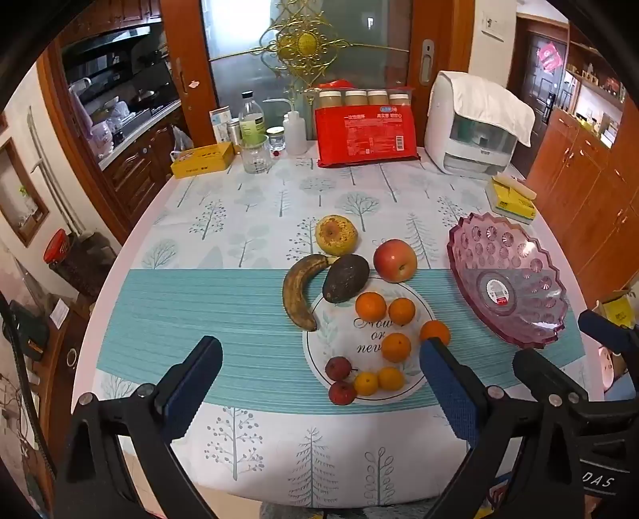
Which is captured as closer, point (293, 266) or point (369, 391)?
point (369, 391)

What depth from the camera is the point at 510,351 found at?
0.30 metres

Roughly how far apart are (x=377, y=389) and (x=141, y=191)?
1702 mm

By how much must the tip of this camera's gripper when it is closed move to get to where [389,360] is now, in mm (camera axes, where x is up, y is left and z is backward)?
(-85, -96, -171)

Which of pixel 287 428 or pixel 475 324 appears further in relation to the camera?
pixel 475 324

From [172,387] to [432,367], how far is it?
107 millimetres

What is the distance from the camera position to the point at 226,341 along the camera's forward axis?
33.8 cm

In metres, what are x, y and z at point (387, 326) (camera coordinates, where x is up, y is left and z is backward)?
(-0.082, -0.102, -0.346)

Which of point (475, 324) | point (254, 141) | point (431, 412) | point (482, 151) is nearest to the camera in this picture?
point (431, 412)

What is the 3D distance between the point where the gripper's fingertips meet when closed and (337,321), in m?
0.23

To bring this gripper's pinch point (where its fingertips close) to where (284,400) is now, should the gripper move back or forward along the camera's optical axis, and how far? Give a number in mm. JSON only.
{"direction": "forward", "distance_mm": 158}

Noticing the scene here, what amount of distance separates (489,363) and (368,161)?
539mm

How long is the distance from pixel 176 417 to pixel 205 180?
2.202ft

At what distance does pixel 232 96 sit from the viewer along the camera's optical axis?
1.986 ft

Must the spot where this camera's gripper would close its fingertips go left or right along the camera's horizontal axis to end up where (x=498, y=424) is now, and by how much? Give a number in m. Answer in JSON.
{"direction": "right", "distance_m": 0.055}

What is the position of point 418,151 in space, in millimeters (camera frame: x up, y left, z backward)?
(376, -317, -665)

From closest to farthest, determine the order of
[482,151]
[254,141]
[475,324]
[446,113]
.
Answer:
[475,324], [446,113], [482,151], [254,141]

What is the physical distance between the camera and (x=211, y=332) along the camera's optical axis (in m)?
0.35

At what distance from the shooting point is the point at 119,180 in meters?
1.02

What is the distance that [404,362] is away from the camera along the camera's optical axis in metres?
0.31

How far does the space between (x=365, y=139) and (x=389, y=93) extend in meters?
0.17

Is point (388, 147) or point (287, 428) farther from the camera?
point (388, 147)

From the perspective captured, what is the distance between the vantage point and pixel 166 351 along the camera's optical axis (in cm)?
32.5

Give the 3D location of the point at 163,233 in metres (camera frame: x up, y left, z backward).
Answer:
(0.087, 0.357, -0.484)

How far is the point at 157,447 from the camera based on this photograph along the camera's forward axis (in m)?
0.04

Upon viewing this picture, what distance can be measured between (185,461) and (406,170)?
0.78 meters

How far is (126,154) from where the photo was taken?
1.03 meters
